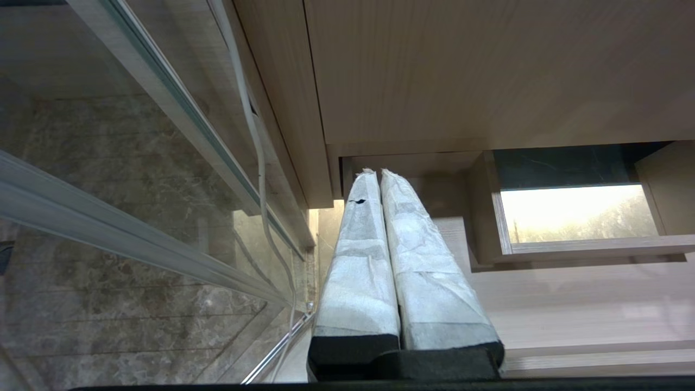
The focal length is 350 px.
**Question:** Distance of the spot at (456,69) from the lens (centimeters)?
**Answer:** Around 38.7 centimeters

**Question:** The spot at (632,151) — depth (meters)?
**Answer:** Around 0.816 meters

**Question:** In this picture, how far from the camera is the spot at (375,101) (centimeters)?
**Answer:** Around 43.8 centimeters

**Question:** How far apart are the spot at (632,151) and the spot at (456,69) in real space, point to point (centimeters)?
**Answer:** Around 70.3 centimeters

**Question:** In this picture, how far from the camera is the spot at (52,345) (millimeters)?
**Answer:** Around 892 millimeters

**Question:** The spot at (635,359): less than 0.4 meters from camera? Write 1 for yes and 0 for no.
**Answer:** 0

